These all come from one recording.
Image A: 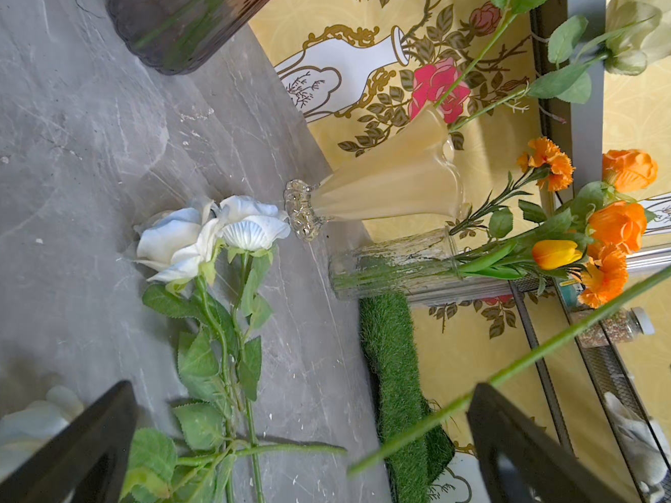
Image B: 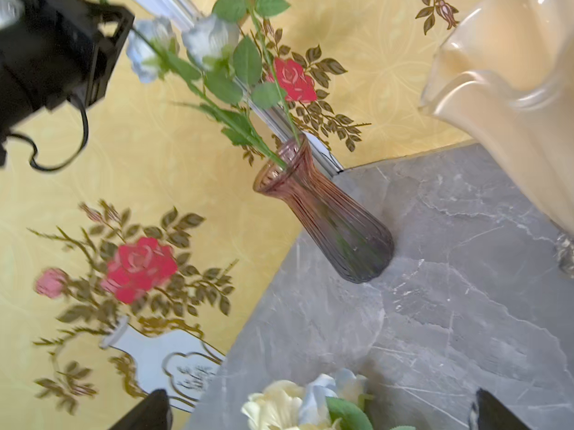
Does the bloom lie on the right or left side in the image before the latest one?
Right
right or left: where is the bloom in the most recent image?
Left
